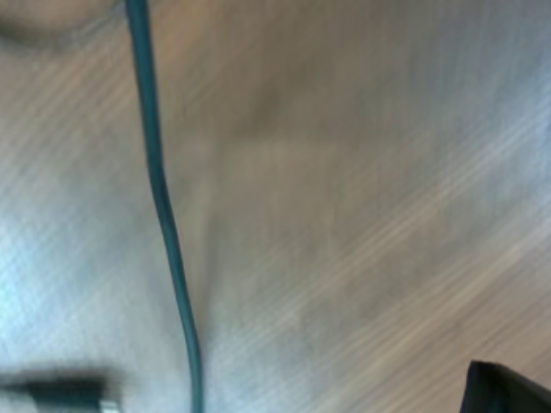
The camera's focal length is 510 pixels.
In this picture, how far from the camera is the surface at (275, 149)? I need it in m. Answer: Depth: 0.158 m.
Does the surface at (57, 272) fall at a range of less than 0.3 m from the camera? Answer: Yes
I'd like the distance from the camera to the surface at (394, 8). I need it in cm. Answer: Close to 14.8 cm.
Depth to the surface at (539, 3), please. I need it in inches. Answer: Approximately 5.9 in.
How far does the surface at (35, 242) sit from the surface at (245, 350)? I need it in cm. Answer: ~8.1 cm
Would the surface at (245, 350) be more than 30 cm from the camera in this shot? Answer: No
